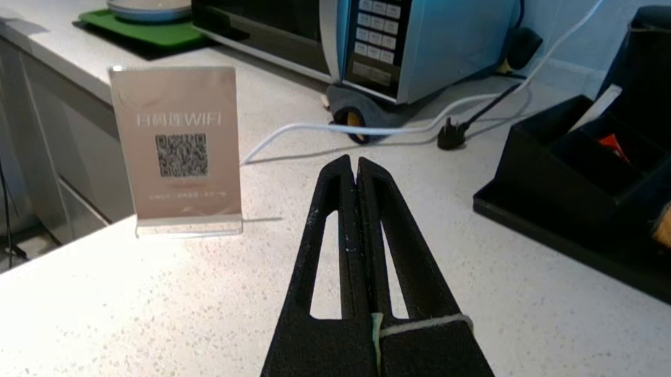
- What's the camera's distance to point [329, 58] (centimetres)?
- 67.8 cm
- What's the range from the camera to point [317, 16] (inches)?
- 26.3 in
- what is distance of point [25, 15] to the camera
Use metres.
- 1.007 m
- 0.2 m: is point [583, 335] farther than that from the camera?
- yes
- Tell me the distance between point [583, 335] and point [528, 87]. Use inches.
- 21.2 in
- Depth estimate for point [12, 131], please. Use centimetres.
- 131.3 cm
